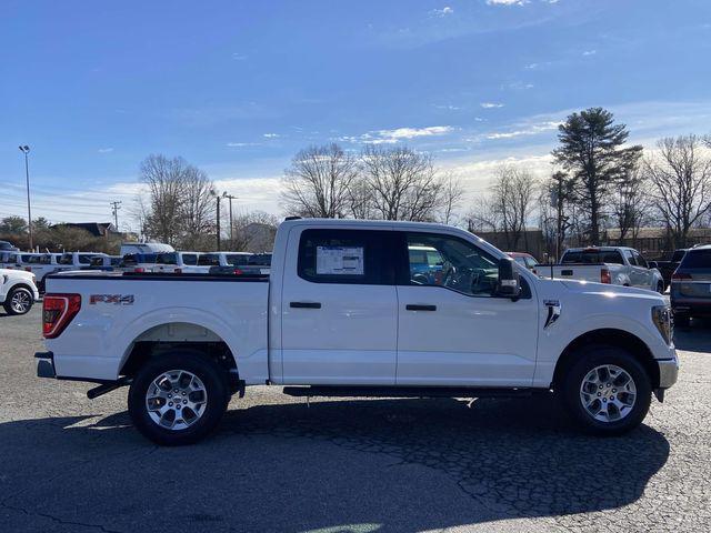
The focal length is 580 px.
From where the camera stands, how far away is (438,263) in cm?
541

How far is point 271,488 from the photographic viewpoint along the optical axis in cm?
426

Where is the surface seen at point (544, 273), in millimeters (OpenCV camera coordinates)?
(3952, 151, 12102)

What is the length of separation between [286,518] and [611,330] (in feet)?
11.5

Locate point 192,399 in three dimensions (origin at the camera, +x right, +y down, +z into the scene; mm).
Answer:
(-1475, 1203, 5258)

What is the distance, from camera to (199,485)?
4309 mm

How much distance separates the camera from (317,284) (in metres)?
5.23

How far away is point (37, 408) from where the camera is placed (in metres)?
6.54

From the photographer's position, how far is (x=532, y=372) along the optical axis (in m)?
5.31

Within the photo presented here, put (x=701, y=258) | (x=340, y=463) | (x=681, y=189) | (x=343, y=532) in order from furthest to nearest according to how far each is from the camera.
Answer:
1. (x=681, y=189)
2. (x=701, y=258)
3. (x=340, y=463)
4. (x=343, y=532)

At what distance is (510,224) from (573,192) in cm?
1283

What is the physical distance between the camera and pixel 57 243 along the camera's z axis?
221 feet

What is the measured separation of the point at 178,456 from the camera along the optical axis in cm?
494

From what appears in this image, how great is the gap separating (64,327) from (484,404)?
447 centimetres

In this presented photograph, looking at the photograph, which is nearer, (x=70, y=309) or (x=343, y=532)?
(x=343, y=532)

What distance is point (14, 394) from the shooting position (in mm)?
7121

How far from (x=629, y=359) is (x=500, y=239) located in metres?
65.9

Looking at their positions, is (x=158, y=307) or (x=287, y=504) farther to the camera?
(x=158, y=307)

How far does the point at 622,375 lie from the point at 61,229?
74635mm

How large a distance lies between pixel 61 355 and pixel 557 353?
4502 mm

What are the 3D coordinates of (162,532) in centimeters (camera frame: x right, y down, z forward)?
(-119, 164, 359)

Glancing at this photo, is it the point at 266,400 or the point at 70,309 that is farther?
the point at 266,400

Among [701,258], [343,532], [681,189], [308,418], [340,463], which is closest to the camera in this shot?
[343,532]
